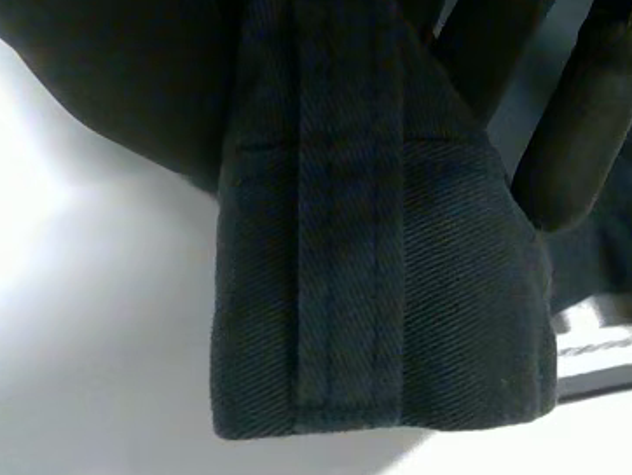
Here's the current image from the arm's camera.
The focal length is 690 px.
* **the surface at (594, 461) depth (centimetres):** 27
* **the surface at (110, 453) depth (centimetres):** 18
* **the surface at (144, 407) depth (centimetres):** 19
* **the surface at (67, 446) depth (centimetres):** 17
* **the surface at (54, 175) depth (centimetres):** 20
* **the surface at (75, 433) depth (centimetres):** 18
